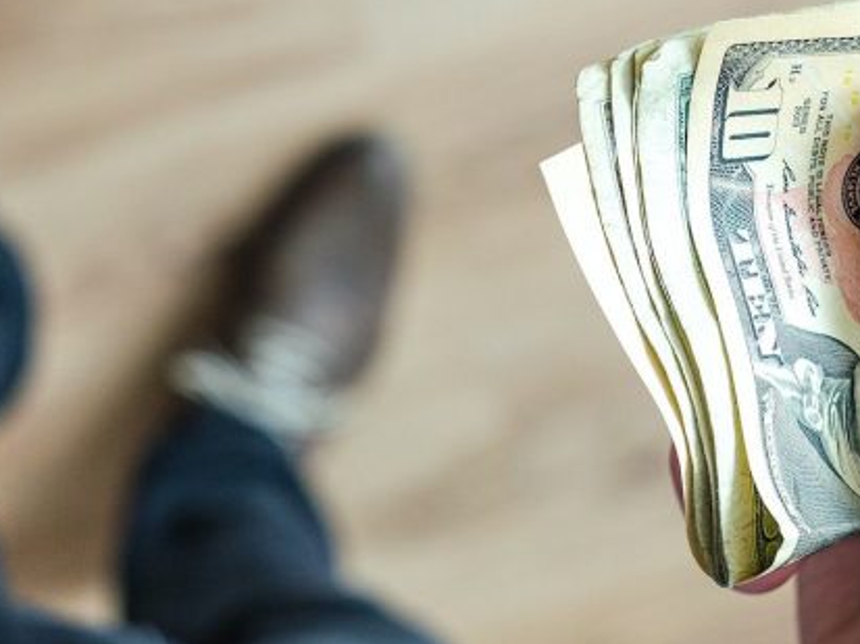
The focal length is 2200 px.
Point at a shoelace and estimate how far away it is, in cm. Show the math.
Location: (265, 382)
Edge pixels: (171, 363), (338, 397)
Size in the image = √((338 - 171)² + (397 - 363)²) = 170 px
Actual size ≈ 7.5 cm
Depth = focal length · actual size / size in the image = 2200 · 7.5 / 170 = 97.1 cm
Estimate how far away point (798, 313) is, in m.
0.504
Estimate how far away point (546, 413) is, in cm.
98.6
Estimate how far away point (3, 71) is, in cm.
95.6
